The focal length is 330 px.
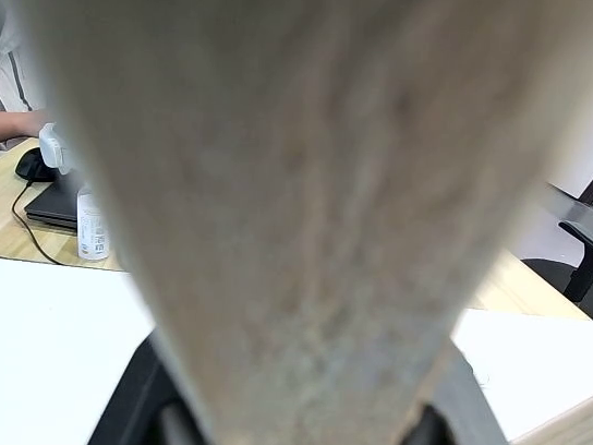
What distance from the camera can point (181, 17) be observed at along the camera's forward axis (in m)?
0.034

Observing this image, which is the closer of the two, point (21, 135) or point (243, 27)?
point (243, 27)

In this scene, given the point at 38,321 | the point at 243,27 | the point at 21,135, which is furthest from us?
the point at 21,135

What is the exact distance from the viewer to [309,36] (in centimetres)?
3.4

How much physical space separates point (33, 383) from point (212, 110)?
36.8 cm

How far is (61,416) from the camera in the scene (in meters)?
0.268

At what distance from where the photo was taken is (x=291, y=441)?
60 mm

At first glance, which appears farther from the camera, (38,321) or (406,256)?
(38,321)

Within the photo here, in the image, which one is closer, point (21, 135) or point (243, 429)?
point (243, 429)

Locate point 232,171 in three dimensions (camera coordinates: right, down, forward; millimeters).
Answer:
(-7, -6, 37)

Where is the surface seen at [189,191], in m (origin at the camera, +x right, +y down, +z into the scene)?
(-0.012, -0.003, 0.037)

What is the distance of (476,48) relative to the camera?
0.109ft

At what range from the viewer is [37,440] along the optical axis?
24.9 cm

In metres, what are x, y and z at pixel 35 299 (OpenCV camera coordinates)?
(-0.284, 0.085, 0.358)

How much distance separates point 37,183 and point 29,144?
7.66 inches

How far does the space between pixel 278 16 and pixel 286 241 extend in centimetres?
2.3

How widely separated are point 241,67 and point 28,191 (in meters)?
0.657

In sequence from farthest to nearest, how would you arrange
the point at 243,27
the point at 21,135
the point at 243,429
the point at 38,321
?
the point at 21,135 > the point at 38,321 > the point at 243,429 > the point at 243,27

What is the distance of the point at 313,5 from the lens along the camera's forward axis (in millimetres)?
33

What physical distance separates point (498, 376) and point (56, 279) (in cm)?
60.0

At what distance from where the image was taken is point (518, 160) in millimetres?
35

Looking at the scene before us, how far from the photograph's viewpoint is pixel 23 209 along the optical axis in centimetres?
49.4
